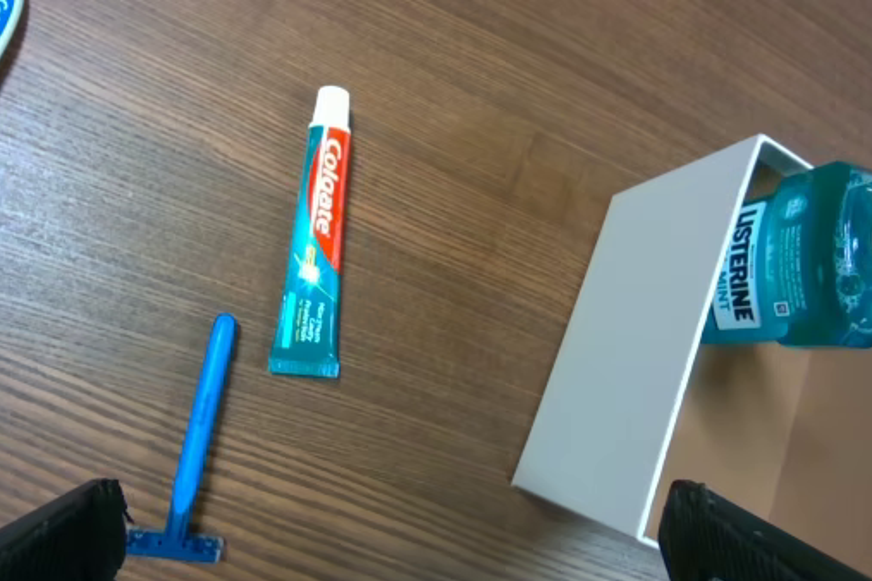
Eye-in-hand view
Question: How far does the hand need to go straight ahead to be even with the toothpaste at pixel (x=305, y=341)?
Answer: Estimated 16.5 centimetres.

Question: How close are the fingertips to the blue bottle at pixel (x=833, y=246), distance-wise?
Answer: Roughly 21.2 centimetres.

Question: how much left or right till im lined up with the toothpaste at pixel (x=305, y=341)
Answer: Should be 4.3 centimetres left.

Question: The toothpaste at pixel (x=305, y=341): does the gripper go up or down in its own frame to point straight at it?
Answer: It's down.

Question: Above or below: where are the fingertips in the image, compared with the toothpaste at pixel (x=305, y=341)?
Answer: In the image, the fingertips are below the toothpaste at pixel (x=305, y=341).

